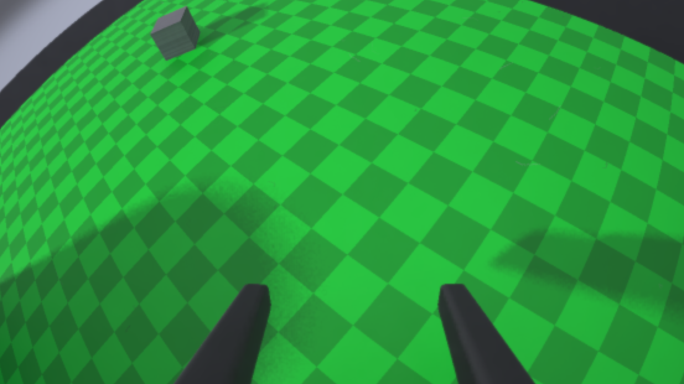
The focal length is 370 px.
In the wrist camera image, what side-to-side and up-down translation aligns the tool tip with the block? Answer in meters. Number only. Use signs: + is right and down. (-0.12, -0.07)
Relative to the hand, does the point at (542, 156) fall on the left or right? right
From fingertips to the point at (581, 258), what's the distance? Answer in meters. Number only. 0.08
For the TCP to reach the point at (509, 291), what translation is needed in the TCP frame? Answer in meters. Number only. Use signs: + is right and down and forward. (0.05, 0.01, 0.02)
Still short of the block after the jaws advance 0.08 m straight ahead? Yes
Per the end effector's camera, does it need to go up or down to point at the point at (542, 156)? up
